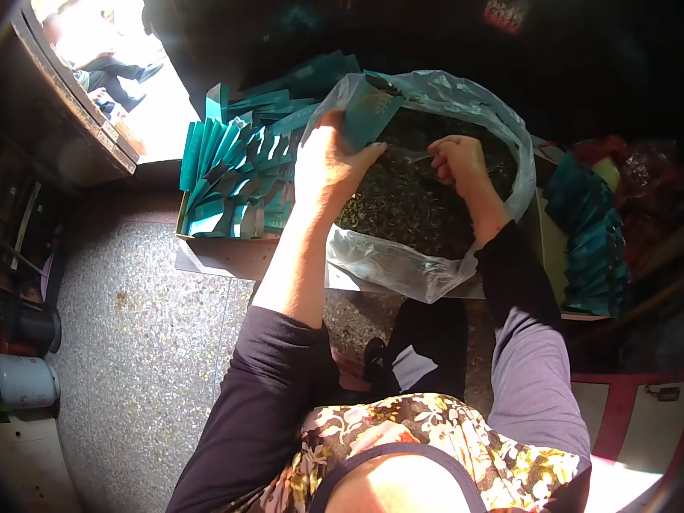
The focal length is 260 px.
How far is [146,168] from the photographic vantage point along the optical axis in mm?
813

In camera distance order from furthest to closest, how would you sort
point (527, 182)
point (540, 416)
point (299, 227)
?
point (527, 182) > point (299, 227) > point (540, 416)

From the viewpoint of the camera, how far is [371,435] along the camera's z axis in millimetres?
210

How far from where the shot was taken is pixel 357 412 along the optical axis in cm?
25.2

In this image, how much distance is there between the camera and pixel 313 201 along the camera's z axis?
0.268m

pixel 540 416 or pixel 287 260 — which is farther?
pixel 287 260

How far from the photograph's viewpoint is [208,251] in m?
0.416

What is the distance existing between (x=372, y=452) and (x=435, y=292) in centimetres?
23.3

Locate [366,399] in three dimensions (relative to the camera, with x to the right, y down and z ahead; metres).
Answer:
(0.047, 0.272, 0.446)

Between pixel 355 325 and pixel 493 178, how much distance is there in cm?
70.1

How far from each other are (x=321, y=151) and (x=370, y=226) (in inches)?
4.98

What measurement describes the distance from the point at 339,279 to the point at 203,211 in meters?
0.253

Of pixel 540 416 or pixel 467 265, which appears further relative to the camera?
pixel 467 265

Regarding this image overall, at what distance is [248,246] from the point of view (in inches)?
16.02

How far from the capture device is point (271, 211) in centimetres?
39.9

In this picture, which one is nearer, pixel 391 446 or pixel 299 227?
pixel 391 446

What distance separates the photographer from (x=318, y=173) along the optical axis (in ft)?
0.874

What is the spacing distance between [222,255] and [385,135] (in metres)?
0.353

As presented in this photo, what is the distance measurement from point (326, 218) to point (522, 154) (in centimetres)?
34.6

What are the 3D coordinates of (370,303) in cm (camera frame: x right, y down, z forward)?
(10.6, 17.2, 95.4)

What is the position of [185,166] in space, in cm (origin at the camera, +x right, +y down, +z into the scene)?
(-28.1, -16.1, 38.9)

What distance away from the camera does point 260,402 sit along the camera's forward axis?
0.693ft

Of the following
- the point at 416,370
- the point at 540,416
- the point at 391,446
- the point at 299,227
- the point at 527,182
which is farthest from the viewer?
the point at 416,370
